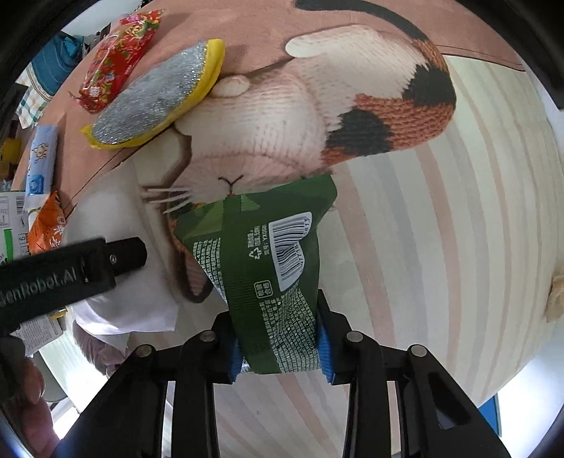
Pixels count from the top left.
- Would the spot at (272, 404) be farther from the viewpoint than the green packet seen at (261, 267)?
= Yes
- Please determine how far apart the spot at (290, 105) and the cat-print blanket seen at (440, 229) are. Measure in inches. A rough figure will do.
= 4
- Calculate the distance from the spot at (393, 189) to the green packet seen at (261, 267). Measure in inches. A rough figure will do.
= 3
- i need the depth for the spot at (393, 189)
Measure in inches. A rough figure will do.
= 3
